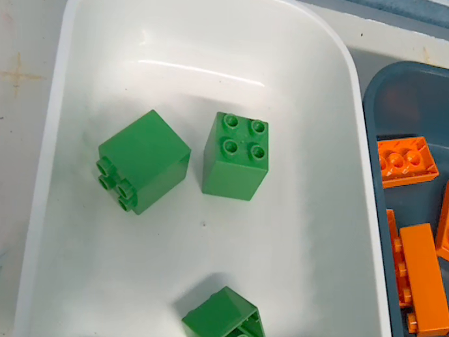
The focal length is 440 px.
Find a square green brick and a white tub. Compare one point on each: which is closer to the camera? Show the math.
Square green brick: pixel (224, 324), depth ~ 22.7 cm
White tub: pixel (189, 44), depth ~ 29.1 cm
Compare the depths: 22.7 < 29.1
Closer to the camera: square green brick
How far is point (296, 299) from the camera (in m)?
0.275
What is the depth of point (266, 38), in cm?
28.8
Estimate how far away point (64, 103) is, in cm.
20.5
